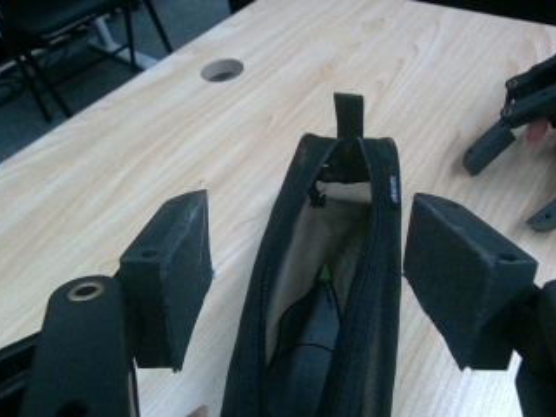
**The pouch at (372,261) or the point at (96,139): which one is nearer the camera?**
The pouch at (372,261)

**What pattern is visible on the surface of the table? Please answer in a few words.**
A light wood grain

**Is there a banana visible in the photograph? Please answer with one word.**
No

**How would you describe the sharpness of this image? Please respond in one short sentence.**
The image is somewhat soft and grainy, although the main objects remain recognisable.

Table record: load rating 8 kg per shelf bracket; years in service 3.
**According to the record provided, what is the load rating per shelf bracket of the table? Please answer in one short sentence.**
The load rating is 8 kg per shelf bracket.

